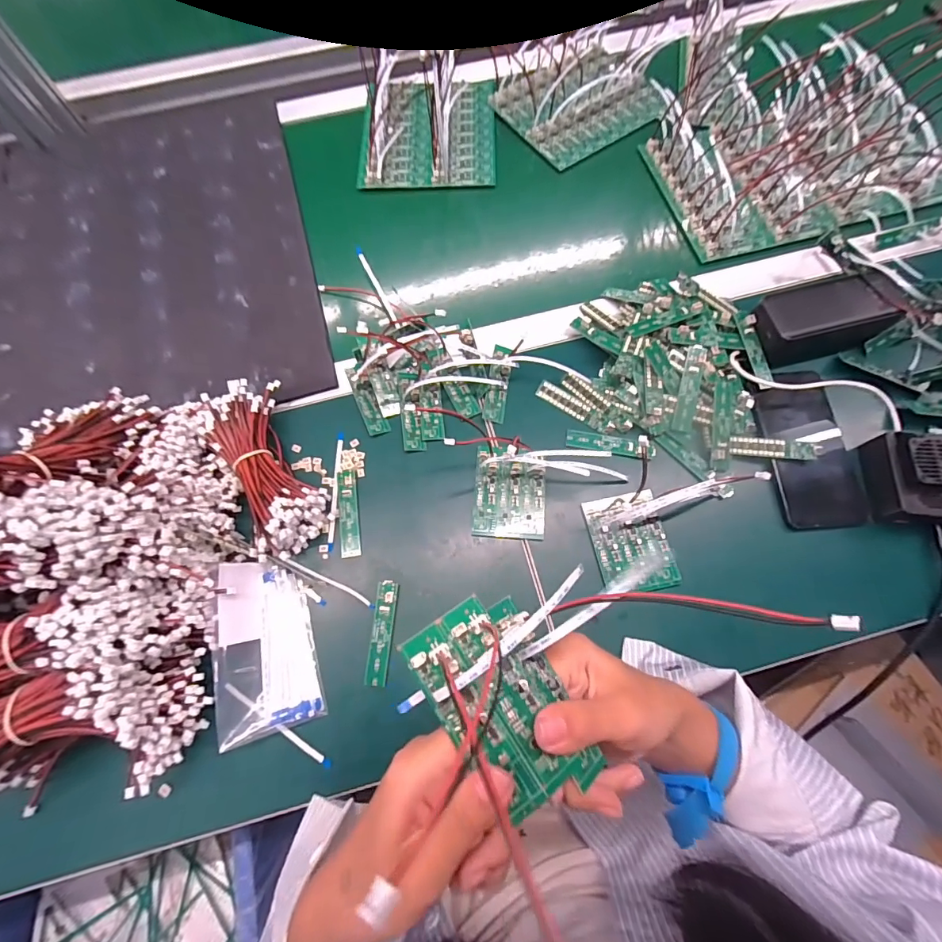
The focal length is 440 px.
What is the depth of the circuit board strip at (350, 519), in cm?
42.5
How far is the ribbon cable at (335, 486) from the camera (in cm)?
43.4
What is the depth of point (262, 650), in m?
0.356
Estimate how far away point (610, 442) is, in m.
0.431
